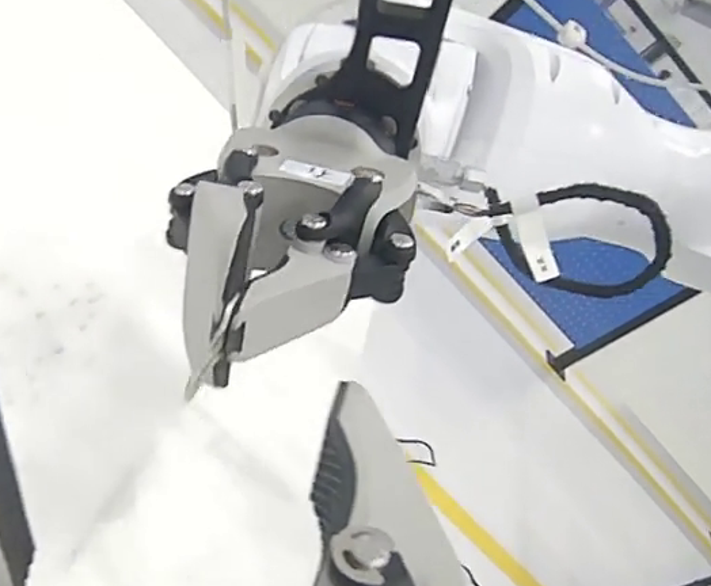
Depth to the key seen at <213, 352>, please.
18.0cm.

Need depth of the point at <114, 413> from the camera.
35.7cm.

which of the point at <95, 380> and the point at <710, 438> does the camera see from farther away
The point at <710, 438>.

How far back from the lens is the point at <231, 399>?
45.7cm.

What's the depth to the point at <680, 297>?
338.0cm.

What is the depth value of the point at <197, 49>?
272.7cm.

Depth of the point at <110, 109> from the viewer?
55.0cm.

